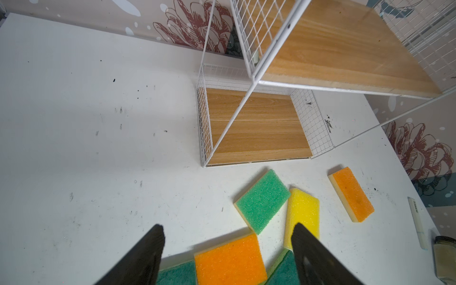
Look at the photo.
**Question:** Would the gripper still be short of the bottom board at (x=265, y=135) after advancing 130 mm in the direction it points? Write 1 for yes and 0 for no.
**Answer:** 1

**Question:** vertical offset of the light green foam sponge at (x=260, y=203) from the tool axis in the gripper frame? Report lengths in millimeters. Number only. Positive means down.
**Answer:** 169

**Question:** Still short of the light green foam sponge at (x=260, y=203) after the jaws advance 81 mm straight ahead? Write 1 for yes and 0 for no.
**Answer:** 1

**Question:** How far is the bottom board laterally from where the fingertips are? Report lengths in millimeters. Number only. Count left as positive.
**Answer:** -101

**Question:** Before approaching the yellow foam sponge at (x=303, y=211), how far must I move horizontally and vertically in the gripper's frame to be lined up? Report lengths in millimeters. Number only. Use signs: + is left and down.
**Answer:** (-169, 201)

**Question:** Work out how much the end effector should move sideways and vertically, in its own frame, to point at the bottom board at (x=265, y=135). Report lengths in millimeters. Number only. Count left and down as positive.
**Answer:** (-101, 89)

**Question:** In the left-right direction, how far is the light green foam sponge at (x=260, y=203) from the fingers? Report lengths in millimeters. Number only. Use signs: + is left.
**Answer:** -71

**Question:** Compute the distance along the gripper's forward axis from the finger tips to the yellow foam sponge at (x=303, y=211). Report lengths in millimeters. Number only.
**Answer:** 183

